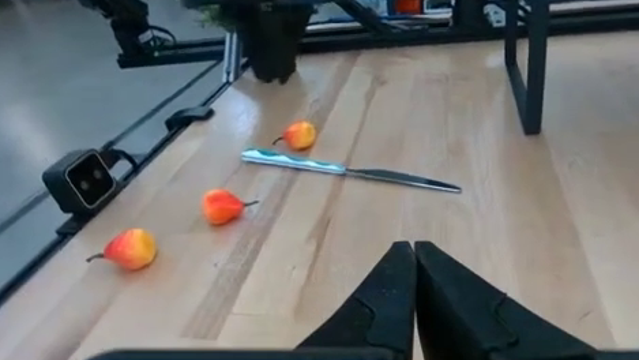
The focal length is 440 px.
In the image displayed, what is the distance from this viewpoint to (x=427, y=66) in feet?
2.034

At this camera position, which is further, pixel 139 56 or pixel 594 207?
pixel 139 56

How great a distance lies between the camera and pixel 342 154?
1.477 feet

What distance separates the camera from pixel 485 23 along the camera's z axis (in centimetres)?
66.9

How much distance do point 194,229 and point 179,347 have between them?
121 millimetres

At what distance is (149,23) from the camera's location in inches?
33.71

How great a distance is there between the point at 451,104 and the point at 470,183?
6.39 inches

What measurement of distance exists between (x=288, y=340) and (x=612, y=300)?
19.9 cm

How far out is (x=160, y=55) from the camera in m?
0.837

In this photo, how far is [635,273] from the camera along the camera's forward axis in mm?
258

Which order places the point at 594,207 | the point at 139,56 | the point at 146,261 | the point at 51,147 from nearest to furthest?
the point at 594,207, the point at 146,261, the point at 139,56, the point at 51,147

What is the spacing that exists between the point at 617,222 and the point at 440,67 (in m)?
0.367

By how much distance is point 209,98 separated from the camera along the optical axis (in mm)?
652

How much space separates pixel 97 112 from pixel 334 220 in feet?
10.106

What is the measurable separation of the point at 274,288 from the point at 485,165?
21.6 centimetres

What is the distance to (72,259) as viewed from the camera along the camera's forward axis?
38.7 cm

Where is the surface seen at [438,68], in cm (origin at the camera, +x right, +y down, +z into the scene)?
(16.7, -15.6, 60.3)

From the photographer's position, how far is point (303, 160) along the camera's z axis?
1.441ft

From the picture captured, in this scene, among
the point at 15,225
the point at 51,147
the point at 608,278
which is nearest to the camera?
the point at 608,278

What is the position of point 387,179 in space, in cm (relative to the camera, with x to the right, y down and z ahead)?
(6.2, -0.1, 39.4)

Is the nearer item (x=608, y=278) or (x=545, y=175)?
(x=608, y=278)

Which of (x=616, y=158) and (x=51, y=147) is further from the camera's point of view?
(x=51, y=147)

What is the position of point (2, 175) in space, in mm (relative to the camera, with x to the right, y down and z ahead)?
(-1664, -24, 2494)
